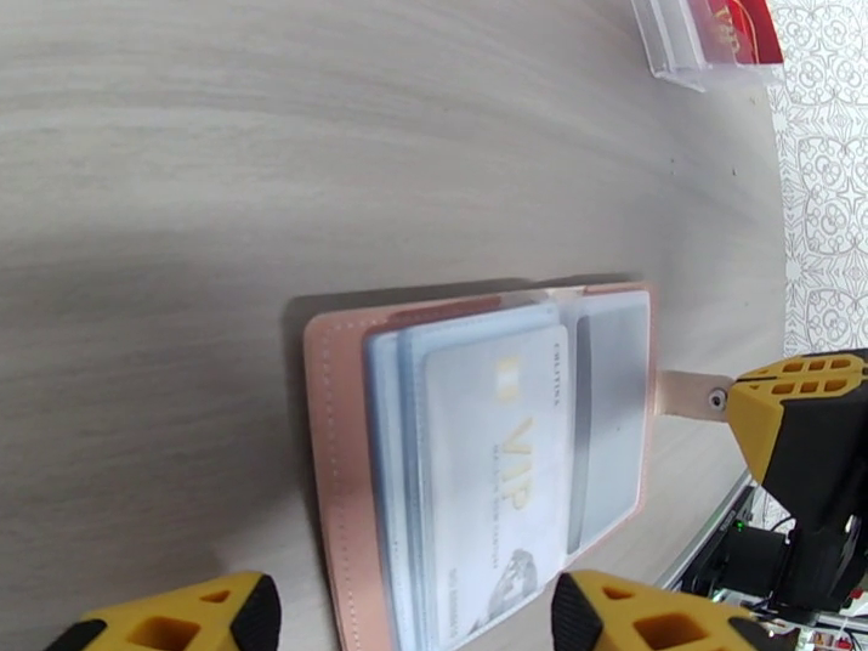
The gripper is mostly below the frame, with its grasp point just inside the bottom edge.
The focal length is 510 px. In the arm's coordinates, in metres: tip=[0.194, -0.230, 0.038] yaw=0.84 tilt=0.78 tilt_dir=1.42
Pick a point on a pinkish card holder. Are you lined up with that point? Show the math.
Pinkish card holder: pixel (334, 486)
Where the gripper would land if lowered vertically: (332, 562)
Error right in the picture: about 0.000 m
Error up in the picture: about 0.019 m
Picture right, in the arm's axes = (cos(yaw), sin(yaw)) = (cos(0.84), sin(0.84)) = (0.667, 0.745)
Picture up, in the arm's axes = (-sin(yaw), cos(yaw)) = (-0.745, 0.667)
Move = error right * picture right + error up * picture up = 0.000 * (0.667, 0.745) + 0.019 * (-0.745, 0.667) = (-0.014, 0.013) m
Target = tip + move = (0.194, -0.230) + (-0.014, 0.013) = (0.180, -0.217) m
Distance to move = sqrt((-0.014)^2 + 0.013^2) = 0.019 m
Lined up (within 0.02 m)? 0.019 < 0.02, so yes
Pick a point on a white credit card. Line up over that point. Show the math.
White credit card: pixel (491, 486)
Where the gripper would land if lowered vertically: (332, 562)
Error right in the picture: about 0.042 m
Error up in the picture: about 0.013 m
Picture right, in the arm's axes = (cos(yaw), sin(yaw)) = (cos(0.84), sin(0.84)) = (0.667, 0.745)
Picture up, in the arm's axes = (-sin(yaw), cos(yaw)) = (-0.745, 0.667)
Move = error right * picture right + error up * picture up = 0.042 * (0.667, 0.745) + 0.013 * (-0.745, 0.667) = (0.018, 0.040) m
Target = tip + move = (0.194, -0.230) + (0.018, 0.040) = (0.212, -0.190) m
Distance to move = sqrt(0.018^2 + 0.040^2) = 0.044 m
Lined up already (within 0.02 m)? 0.044 >= 0.02, so no
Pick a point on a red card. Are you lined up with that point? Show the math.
Red card: pixel (745, 20)
Where the gripper would land if lowered vertically: (332, 562)
Error right in the picture: about 0.226 m
Error up in the picture: about 0.240 m
Picture right, in the arm's axes = (cos(yaw), sin(yaw)) = (cos(0.84), sin(0.84)) = (0.667, 0.745)
Picture up, in the arm's axes = (-sin(yaw), cos(yaw)) = (-0.745, 0.667)
Move = error right * picture right + error up * picture up = 0.226 * (0.667, 0.745) + 0.240 * (-0.745, 0.667) = (-0.028, 0.328) m
Target = tip + move = (0.194, -0.230) + (-0.028, 0.328) = (0.166, 0.098) m
Distance to move = sqrt((-0.028)^2 + 0.328^2) = 0.329 m
Lined up (within 0.02 m)? 0.329 >= 0.02, so no
